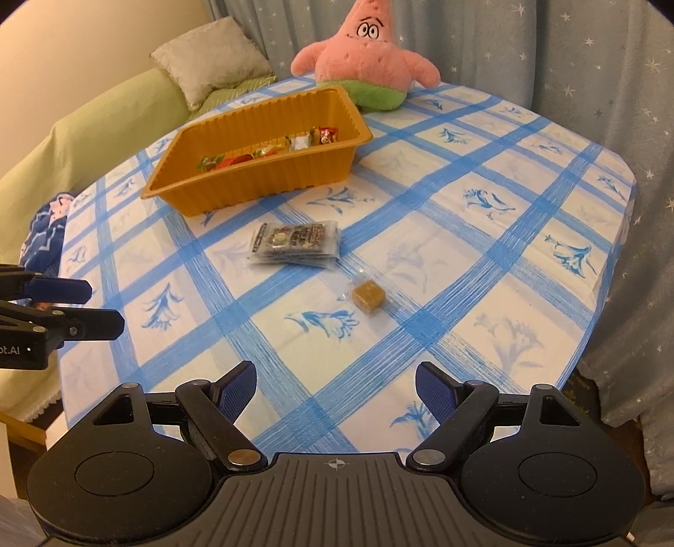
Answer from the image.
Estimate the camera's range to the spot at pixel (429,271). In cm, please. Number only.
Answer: 26.6
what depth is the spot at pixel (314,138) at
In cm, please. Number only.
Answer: 41.0
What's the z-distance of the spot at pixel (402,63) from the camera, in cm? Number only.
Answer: 40.4
